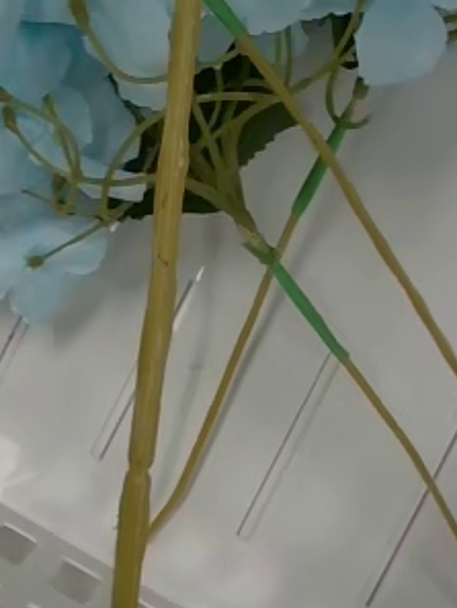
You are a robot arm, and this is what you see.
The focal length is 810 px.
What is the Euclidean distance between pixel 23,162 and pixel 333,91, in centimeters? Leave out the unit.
12.4
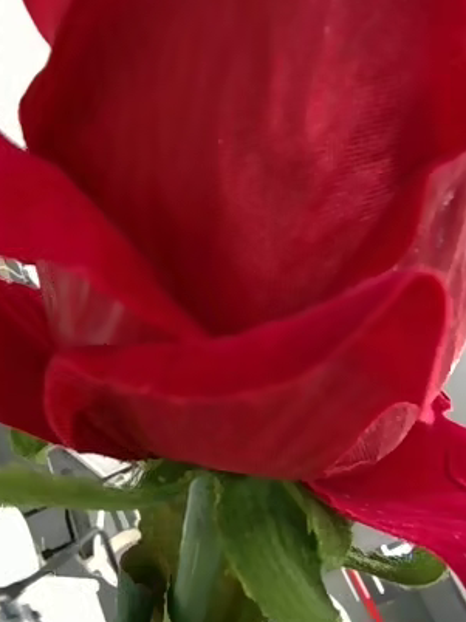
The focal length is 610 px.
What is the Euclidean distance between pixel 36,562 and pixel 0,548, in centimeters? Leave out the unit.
13.5
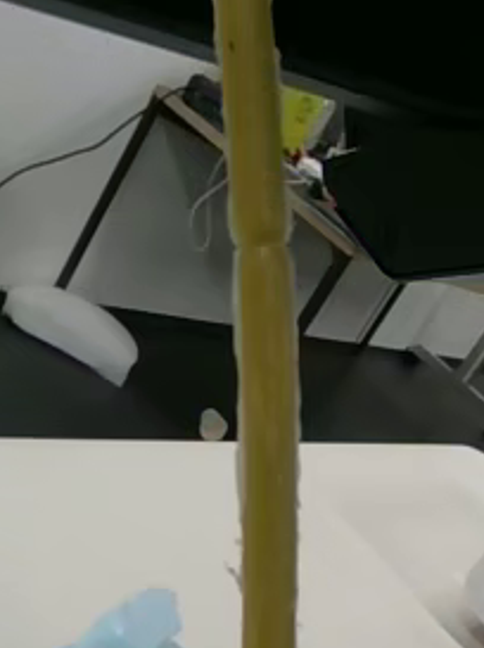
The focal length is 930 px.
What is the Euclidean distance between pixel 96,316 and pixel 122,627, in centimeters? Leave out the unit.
214.3
